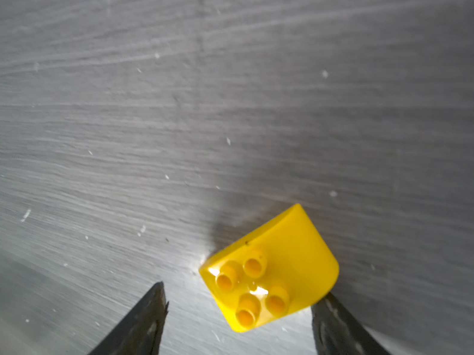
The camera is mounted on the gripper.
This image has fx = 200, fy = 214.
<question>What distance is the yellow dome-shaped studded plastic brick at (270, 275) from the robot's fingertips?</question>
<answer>0.022 m</answer>
